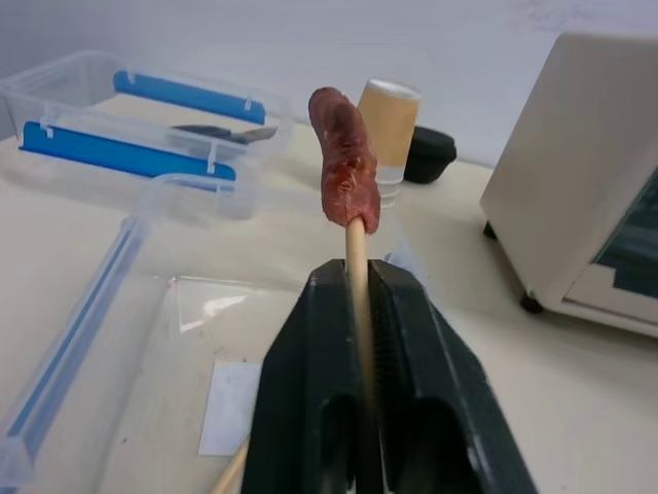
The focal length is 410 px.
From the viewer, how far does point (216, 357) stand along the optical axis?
0.212 m

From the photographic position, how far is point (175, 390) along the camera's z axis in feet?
0.620

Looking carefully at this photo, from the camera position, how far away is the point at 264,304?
252 millimetres

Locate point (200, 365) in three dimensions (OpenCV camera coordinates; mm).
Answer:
(-65, 60, 205)

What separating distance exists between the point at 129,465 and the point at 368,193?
14.2 cm

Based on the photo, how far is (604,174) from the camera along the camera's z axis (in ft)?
0.788

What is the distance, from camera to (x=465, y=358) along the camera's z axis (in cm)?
6.4

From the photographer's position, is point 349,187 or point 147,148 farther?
point 147,148

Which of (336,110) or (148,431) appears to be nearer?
(336,110)

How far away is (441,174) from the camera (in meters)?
0.536

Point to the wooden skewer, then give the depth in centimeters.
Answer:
(355, 269), 9.2 centimeters

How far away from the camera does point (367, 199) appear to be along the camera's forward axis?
0.114 meters

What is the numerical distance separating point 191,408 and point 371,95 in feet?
0.986

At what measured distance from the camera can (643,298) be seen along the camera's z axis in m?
0.260

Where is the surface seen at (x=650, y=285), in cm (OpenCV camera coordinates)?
(20.6, 2.3, 25.5)

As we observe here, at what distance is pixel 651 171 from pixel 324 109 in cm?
19.0

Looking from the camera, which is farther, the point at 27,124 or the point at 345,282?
the point at 27,124

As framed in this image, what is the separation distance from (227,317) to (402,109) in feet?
0.816
